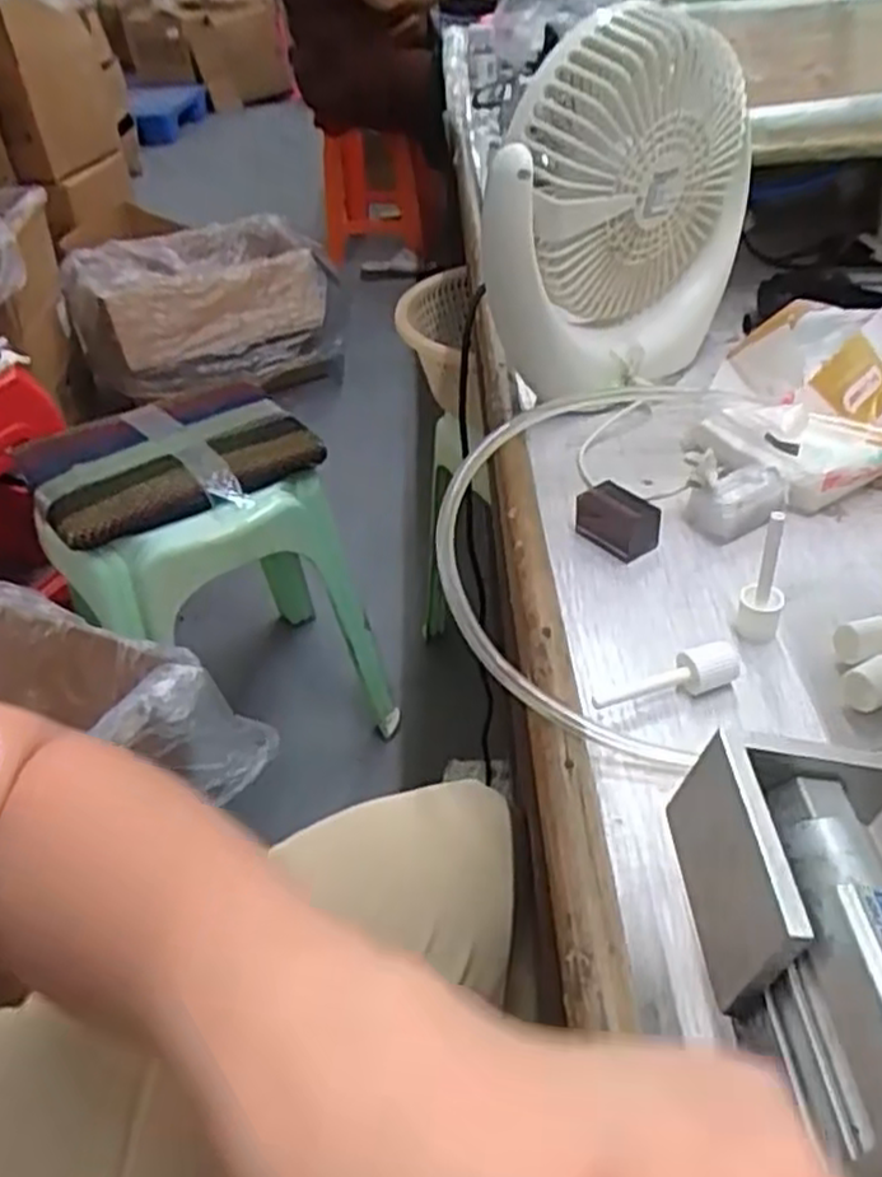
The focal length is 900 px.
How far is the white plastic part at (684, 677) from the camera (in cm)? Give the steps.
Endpoints: (593, 706), (740, 658)
Physical span ≈ 6.5 cm
Span in the image = sqrt((740 - 593)^2 + (706 - 658)^2) = 155 px
Depth = focal length * physical span / span in the image = 900 * 6.5 / 155 = 37.7 cm
